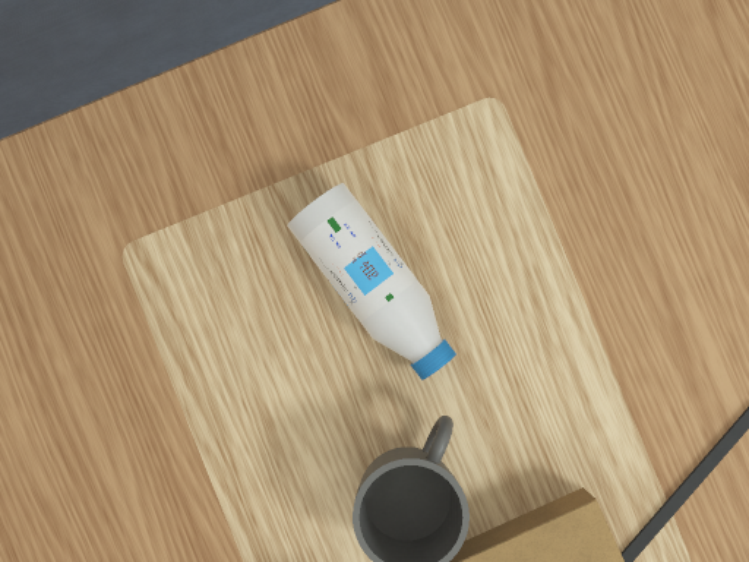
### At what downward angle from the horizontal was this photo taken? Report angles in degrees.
89°

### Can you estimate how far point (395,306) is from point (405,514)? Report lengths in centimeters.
15 centimetres

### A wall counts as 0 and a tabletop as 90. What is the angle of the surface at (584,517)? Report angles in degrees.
90°

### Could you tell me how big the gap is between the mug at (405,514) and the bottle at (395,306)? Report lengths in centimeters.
3 centimetres

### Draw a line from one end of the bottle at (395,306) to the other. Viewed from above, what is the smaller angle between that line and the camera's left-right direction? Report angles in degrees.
53°

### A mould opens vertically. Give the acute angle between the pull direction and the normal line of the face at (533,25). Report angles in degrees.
0°

